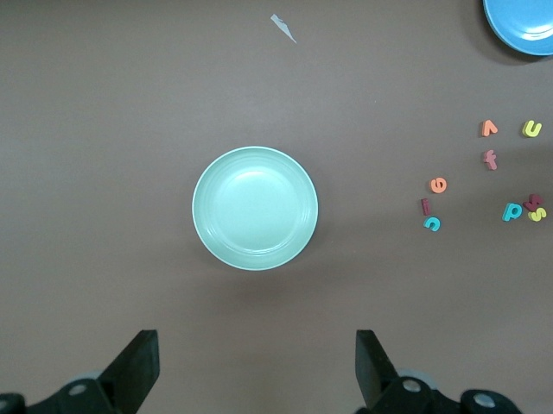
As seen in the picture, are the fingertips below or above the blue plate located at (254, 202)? below
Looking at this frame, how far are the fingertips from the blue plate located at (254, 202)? 39.2 centimetres
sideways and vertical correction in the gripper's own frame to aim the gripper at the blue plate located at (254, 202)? left by 3.1 centimetres, then up by 4.2 centimetres
